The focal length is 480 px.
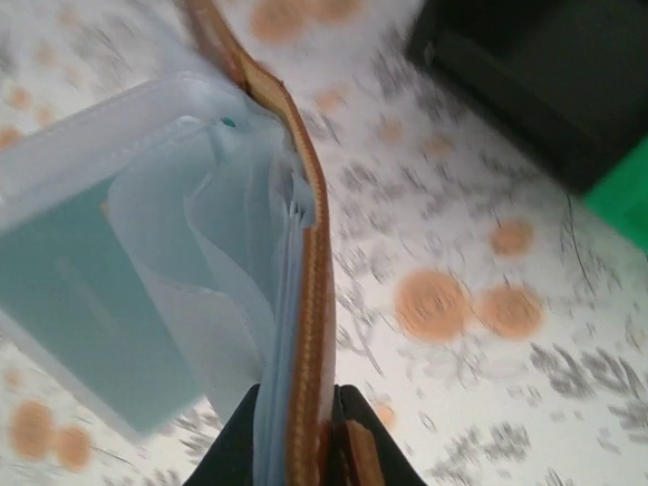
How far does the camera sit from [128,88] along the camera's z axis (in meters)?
0.350

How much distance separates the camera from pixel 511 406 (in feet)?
0.805

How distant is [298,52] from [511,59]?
13.2 centimetres

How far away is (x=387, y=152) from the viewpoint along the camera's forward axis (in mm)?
287

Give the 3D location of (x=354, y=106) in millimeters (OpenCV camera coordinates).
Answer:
(18, -85, 298)

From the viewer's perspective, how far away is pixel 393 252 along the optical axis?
0.276 m

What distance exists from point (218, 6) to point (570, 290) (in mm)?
298

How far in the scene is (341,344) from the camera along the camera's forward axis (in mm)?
275

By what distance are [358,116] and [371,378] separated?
0.511 feet

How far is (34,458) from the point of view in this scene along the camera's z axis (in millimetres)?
323

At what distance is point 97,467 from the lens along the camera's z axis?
307mm

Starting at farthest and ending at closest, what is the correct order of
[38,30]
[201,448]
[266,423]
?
[38,30] > [201,448] > [266,423]

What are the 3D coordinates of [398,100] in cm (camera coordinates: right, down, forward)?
(4.5, -8.6, 29.0)

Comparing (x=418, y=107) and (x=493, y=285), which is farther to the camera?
(x=418, y=107)

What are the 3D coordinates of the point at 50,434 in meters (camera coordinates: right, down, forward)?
(-0.191, 0.133, 0.323)

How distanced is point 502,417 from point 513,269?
0.248 feet

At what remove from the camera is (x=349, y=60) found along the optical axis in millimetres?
304

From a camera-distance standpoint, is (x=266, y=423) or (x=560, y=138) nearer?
(x=266, y=423)

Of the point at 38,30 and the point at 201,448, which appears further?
the point at 38,30

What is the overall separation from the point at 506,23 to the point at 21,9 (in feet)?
1.319

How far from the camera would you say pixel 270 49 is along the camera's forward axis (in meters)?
0.323

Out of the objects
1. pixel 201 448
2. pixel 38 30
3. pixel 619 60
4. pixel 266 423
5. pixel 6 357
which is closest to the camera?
pixel 266 423

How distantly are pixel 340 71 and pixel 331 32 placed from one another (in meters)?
0.029
